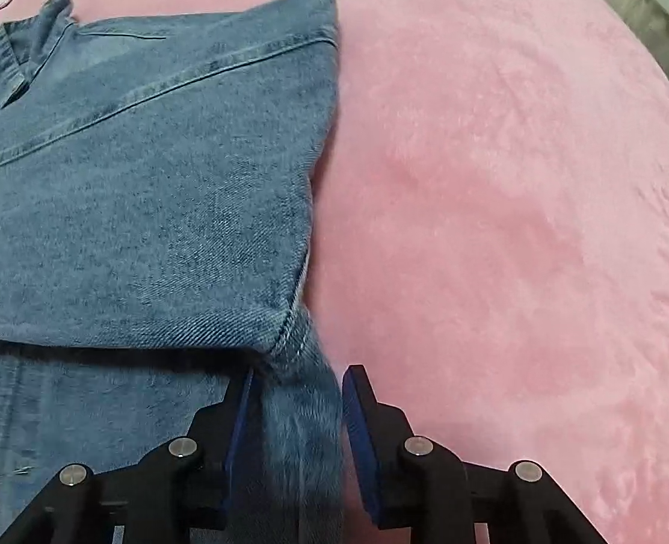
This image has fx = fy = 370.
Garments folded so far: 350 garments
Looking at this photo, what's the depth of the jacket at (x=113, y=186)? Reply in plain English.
From the lens, the jacket at (x=113, y=186) is about 15 cm away.
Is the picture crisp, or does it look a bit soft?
It looks a little soft, though the main shapes and the stitching are still easy to make out.
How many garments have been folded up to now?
So far, 350 garments have been folded.
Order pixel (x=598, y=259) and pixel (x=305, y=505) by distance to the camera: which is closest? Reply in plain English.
Pixel (x=598, y=259) and pixel (x=305, y=505) differ in depth, and the closer of them is pixel (x=305, y=505).
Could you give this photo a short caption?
A gripper reaches for a piece of folded blue denim clothing on a soft pink surface.
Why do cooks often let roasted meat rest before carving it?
Resting lets the juices settle so that less runs out when the meat is cut.
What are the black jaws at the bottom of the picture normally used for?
They are normally used for gripping and picking up objects.
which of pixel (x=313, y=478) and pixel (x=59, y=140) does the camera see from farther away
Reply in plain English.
Comparing pixel (x=59, y=140) and pixel (x=313, y=478), the more distant object is pixel (x=59, y=140).
